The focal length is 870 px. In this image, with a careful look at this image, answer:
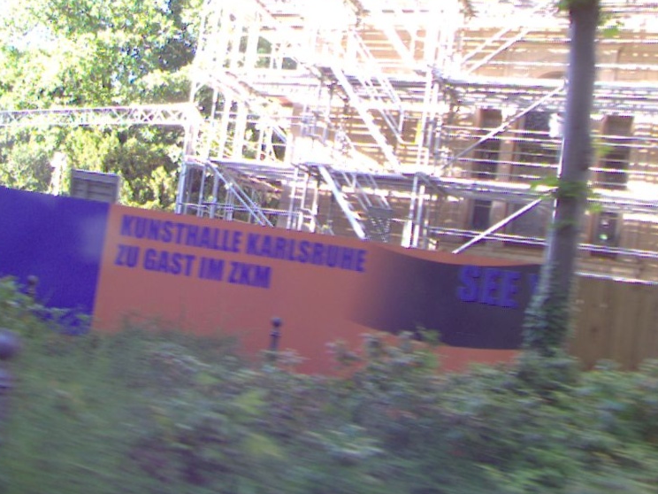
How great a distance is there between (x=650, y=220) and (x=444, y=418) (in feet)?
52.0

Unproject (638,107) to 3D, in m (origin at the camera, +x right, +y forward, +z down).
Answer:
(6.15, 18.72, -2.70)

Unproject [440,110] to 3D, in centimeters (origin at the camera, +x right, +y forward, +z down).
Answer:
(254, 2094, -307)

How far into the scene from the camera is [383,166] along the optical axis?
21202 millimetres

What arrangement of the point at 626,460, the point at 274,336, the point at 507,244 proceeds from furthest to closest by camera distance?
the point at 507,244
the point at 274,336
the point at 626,460

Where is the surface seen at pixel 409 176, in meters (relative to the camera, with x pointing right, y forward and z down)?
(1.57, 18.16, -1.37)

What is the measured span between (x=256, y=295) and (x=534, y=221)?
12.9 metres

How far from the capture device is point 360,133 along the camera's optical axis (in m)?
21.5

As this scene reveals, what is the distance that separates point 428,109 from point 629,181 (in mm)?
5017

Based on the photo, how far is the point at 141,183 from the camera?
42681mm

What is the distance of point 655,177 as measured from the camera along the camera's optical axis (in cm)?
1943

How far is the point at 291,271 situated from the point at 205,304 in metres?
0.99

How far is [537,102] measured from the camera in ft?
63.4

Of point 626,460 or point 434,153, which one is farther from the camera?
point 434,153

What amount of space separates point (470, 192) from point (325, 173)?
131 inches

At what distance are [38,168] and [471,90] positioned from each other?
30.9 meters

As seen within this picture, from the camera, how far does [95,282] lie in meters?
9.41

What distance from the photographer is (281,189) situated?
21.9 metres

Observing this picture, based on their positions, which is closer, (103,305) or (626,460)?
(626,460)

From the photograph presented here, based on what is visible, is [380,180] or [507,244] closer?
[380,180]

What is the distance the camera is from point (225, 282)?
30.8 feet

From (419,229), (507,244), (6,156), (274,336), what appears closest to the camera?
(274,336)

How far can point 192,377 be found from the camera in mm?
6468
